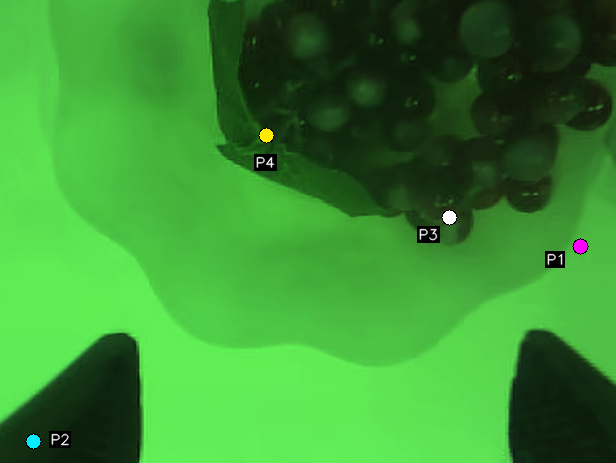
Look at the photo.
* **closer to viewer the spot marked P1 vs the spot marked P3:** the spot marked P3
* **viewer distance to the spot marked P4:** 29.7 cm
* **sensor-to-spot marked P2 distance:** 8.8 cm
